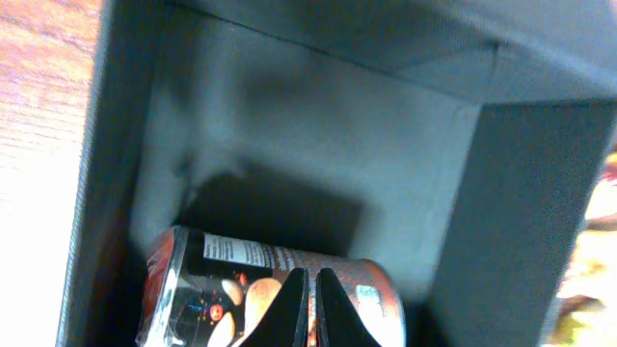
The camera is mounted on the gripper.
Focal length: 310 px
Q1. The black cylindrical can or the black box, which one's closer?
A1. The black cylindrical can.

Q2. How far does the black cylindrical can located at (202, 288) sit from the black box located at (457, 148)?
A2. 17.3 cm.

